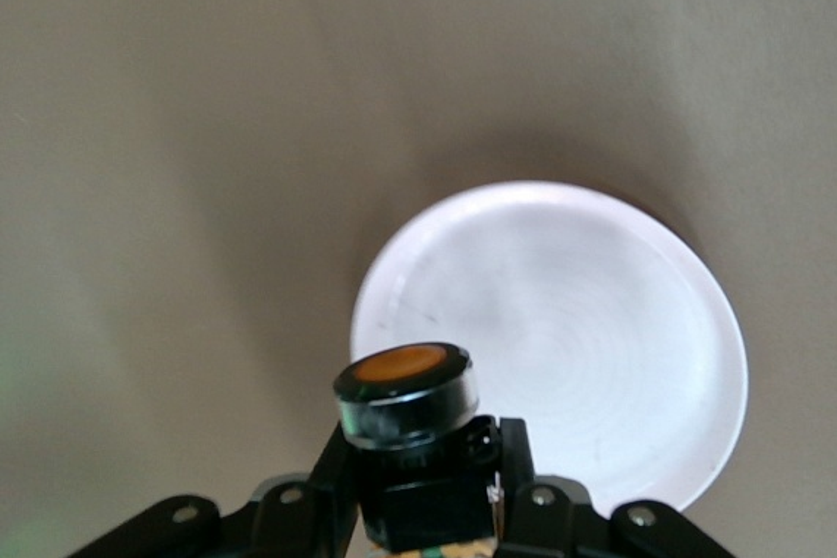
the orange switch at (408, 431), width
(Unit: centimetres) 3 cm
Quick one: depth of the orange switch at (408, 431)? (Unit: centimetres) 13 cm
